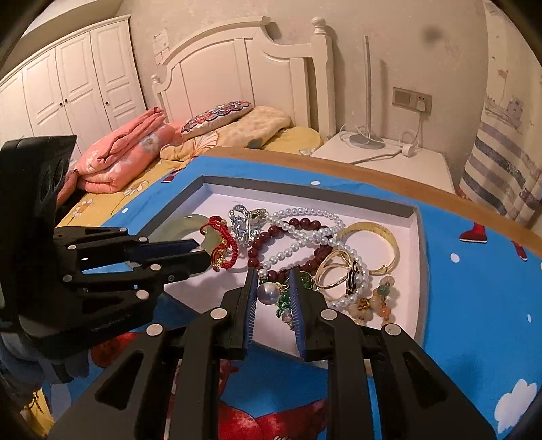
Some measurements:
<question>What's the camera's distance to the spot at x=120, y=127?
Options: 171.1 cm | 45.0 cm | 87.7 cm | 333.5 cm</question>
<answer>87.7 cm</answer>
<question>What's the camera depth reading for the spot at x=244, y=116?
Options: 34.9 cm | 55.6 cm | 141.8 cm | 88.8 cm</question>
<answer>88.8 cm</answer>
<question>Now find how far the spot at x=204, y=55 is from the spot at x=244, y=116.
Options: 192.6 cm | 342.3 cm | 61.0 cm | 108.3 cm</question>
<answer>61.0 cm</answer>
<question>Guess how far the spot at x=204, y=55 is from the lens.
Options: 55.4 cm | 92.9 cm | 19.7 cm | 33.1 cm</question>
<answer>92.9 cm</answer>
